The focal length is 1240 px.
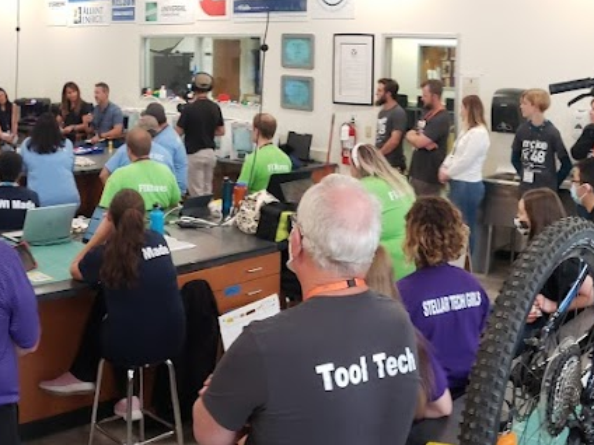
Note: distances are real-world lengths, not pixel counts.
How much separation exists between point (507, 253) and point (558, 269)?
7.69 meters

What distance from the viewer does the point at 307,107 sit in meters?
12.1

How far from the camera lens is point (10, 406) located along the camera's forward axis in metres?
3.19

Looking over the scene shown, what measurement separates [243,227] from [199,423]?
4359 mm

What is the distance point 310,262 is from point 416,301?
1.35 metres

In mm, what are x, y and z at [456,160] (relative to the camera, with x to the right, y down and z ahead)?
(1230, -477, 9602)

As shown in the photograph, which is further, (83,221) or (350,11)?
(350,11)

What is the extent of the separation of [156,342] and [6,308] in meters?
1.89

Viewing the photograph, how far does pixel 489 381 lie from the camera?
2.25 metres

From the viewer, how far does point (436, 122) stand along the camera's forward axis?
33.4 feet

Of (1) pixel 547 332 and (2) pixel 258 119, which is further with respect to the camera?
(2) pixel 258 119

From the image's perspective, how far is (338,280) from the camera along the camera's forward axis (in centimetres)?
248

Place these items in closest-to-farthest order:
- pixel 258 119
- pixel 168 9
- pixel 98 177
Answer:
1. pixel 258 119
2. pixel 98 177
3. pixel 168 9

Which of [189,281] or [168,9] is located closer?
[189,281]

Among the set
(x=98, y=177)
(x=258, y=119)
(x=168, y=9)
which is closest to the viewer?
(x=258, y=119)

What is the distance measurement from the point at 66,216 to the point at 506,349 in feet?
14.2

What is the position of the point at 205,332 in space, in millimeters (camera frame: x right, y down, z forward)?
(-396, 477, 5355)

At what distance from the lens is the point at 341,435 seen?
242 centimetres

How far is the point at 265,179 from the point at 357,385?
21.3 feet

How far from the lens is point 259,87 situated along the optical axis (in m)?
12.8

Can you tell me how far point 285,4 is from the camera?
1216cm

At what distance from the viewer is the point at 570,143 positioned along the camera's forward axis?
1003 cm

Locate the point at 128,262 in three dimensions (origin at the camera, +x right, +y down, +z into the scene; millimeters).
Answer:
(-648, 156, 4791)
